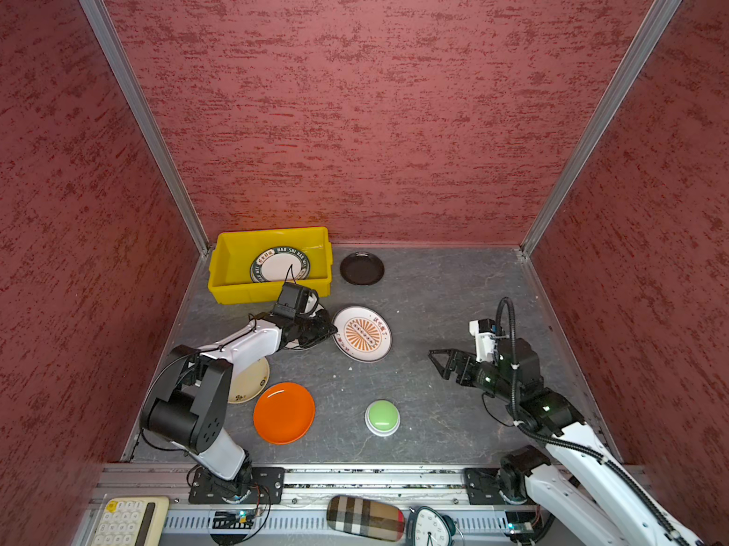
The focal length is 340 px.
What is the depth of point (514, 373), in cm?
58.5
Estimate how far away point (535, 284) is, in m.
1.208
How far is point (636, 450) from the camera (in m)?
0.801
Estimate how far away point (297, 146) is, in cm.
97.4
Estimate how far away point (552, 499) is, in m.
0.591
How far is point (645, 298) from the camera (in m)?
0.784
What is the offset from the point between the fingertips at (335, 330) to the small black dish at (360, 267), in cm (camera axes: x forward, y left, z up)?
24.1, -7.6, 17.9
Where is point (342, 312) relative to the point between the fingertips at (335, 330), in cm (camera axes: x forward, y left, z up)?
3.9, -1.7, 4.3
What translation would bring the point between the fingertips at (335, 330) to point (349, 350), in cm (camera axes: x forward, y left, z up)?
-2.0, -3.7, -5.2
